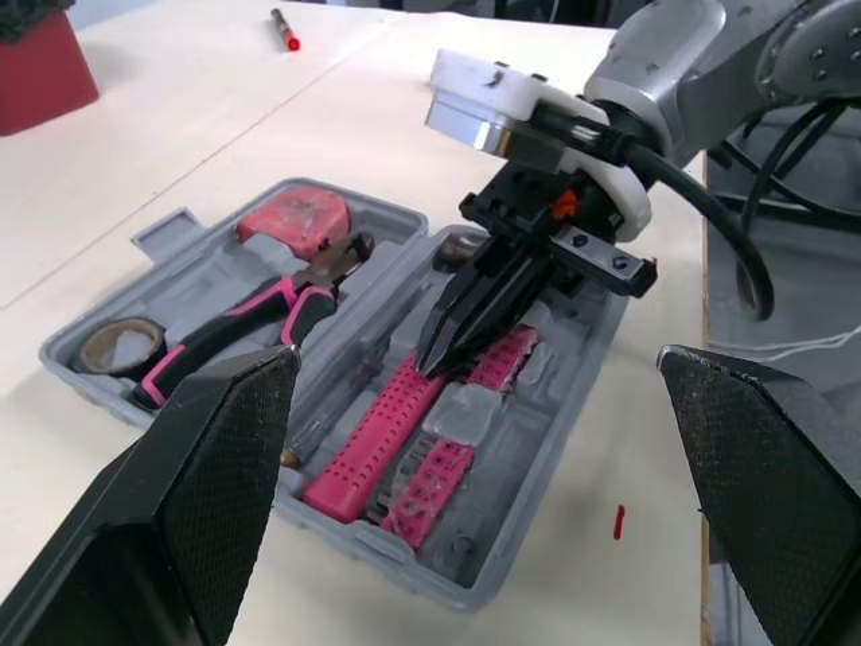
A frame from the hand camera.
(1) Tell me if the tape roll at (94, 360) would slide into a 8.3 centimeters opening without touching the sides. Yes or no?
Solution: yes
